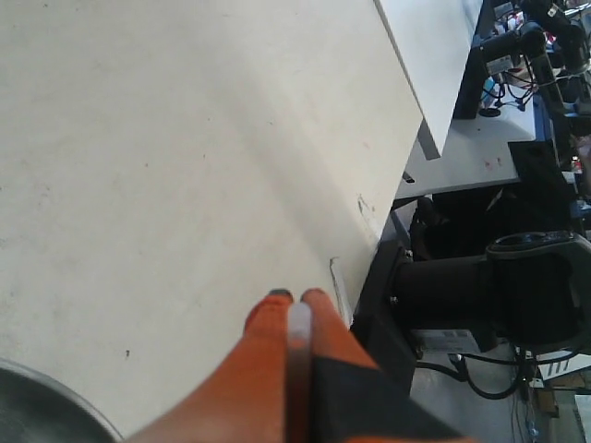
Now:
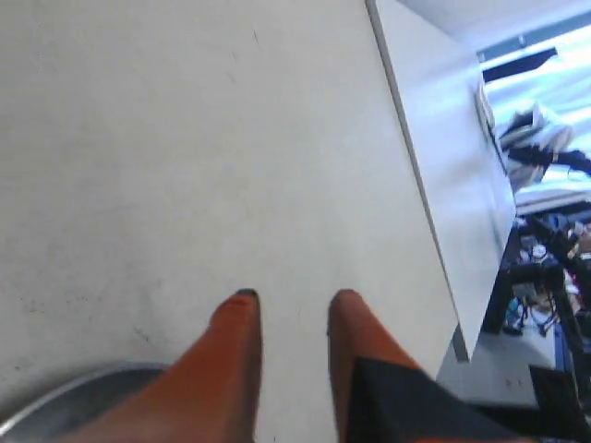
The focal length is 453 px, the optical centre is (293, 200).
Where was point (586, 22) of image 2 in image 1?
out of view
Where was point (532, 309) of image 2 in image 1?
[509, 85]
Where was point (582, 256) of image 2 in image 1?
[565, 11]
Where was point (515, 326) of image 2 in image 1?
[492, 106]
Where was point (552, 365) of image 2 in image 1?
[532, 137]
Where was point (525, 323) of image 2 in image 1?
[503, 101]
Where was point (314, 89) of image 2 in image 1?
out of view
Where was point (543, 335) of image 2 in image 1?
[522, 109]
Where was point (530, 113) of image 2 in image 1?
out of view
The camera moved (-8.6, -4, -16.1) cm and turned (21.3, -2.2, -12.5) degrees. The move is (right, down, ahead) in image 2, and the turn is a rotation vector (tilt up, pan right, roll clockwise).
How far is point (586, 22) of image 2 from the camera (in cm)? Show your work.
In image 1: out of view, so can't triangulate
Estimated depth ≈ 399.9 cm
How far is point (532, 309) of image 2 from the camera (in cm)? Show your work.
In image 1: (509, 85)
Lens distortion: small
Without the rotation = (509, 85) rotated by (-21.3, 2.2, 12.5) degrees = (531, 306)
Shift in y = 306 - 309 = -3 px, too small to triangulate
Estimated depth ≈ 155.1 cm
